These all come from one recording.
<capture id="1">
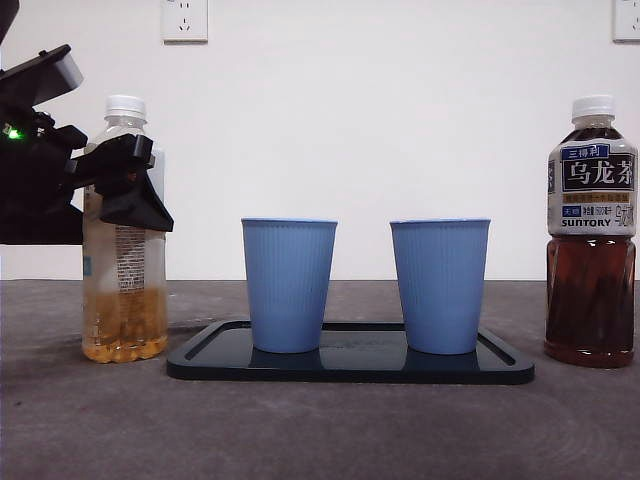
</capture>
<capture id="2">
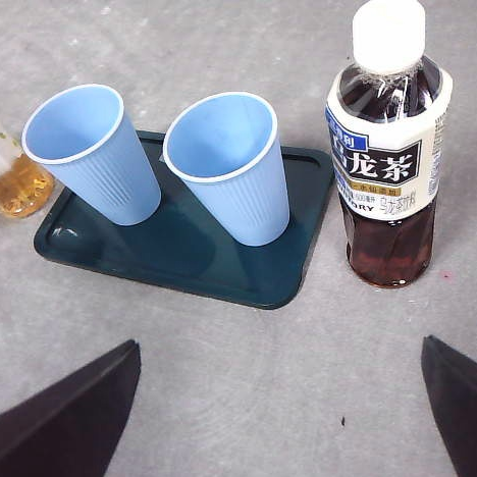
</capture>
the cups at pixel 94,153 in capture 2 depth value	34.3 centimeters
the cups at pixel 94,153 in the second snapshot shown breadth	7.5 centimeters
